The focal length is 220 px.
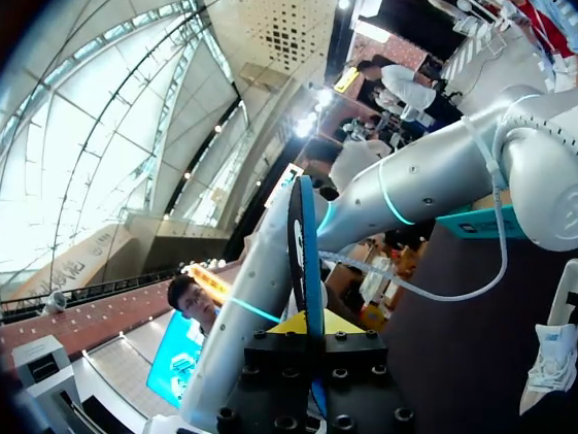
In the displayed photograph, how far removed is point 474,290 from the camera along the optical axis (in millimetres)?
413

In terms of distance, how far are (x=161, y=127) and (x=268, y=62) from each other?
12.504 feet

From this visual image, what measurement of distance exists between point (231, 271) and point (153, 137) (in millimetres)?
4865

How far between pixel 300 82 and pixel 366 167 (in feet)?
19.318

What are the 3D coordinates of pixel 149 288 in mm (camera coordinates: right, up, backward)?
(-2849, -1341, -3544)

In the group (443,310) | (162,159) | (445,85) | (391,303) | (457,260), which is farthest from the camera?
(162,159)

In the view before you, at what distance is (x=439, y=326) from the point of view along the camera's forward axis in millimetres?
479

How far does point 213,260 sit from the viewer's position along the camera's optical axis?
7471mm

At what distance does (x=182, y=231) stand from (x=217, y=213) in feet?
4.883

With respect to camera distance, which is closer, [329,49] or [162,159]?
[162,159]

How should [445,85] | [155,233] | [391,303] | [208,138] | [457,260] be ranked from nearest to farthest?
[457,260] < [391,303] < [445,85] < [155,233] < [208,138]

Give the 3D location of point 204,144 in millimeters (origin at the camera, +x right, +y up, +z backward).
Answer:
(-2436, 2050, -5620)

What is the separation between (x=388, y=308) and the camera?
63.65 inches

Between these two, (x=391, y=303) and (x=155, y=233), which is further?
(x=155, y=233)

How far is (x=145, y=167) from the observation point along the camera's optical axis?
4.175 m

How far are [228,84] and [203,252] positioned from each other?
5364 millimetres

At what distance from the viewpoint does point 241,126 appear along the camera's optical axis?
636.7 centimetres

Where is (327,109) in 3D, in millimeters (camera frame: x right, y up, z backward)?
(1132, 3484, -6339)

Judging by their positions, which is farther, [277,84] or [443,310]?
[277,84]

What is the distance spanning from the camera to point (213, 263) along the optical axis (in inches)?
284.11

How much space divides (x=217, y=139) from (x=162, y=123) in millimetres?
1960

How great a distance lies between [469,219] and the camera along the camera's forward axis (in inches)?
17.54

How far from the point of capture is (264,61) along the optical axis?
5.516 m
